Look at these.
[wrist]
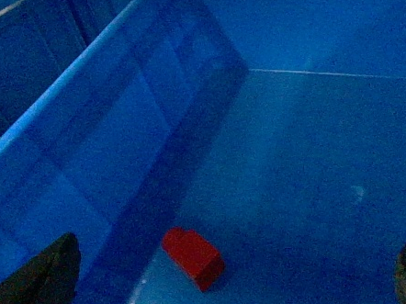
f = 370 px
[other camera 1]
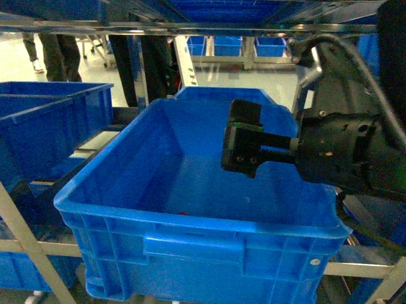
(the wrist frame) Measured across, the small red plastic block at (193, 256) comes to 0.03 m.
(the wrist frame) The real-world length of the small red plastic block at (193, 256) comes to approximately 0.06 m.
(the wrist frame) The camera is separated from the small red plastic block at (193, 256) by 0.33 m.
